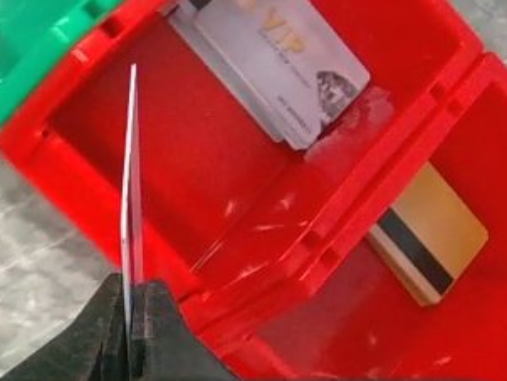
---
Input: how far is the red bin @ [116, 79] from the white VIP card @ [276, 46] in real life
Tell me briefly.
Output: Looks like 82 millimetres.
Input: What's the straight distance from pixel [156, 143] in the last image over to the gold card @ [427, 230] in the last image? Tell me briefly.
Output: It comes to 154 millimetres.
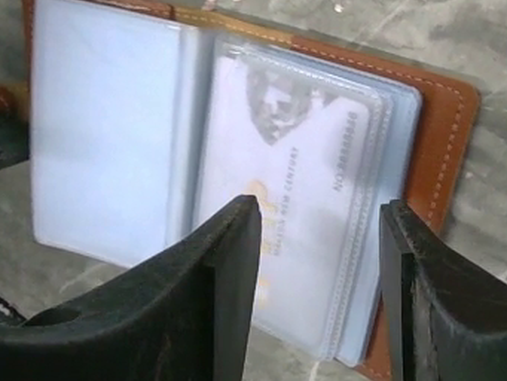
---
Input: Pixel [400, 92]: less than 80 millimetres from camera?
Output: no
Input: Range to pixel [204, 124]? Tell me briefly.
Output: Around 194 millimetres.
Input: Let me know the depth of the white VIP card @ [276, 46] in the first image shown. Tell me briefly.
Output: 338 millimetres.
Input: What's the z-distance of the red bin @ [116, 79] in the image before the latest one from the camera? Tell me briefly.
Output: Estimated at 315 millimetres.
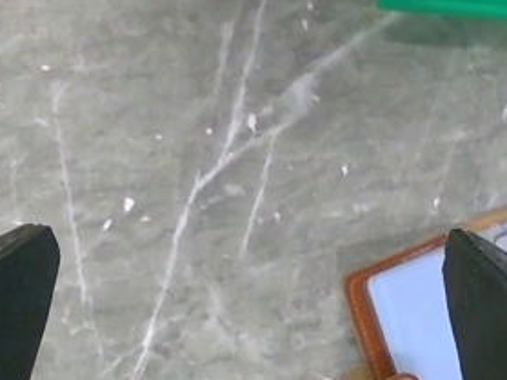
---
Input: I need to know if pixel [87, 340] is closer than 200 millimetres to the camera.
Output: no
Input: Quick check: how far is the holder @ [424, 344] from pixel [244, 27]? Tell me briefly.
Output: Roughly 165 millimetres.
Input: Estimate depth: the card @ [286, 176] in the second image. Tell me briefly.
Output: It's 183 millimetres away.
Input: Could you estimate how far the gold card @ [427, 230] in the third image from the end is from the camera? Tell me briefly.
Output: The depth is 369 millimetres.
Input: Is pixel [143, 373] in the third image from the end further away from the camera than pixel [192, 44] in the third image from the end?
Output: no
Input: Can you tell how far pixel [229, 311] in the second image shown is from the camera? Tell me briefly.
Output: Pixel [229, 311] in the second image shown sits about 116 millimetres away.
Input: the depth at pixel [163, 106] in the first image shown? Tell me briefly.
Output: It's about 324 millimetres away.
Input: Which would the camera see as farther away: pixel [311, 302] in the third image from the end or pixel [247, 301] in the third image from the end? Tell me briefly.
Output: Pixel [311, 302] in the third image from the end is more distant.
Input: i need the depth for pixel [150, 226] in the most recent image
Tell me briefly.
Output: That's 326 millimetres.
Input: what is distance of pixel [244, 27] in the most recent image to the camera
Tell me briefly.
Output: It's about 329 millimetres away.
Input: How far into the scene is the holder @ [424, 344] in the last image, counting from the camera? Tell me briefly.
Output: About 319 millimetres.
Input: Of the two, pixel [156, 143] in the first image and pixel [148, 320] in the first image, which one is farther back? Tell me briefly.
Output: Pixel [156, 143] in the first image is the farther one.
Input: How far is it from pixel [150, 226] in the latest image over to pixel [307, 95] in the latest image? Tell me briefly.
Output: Approximately 95 millimetres.
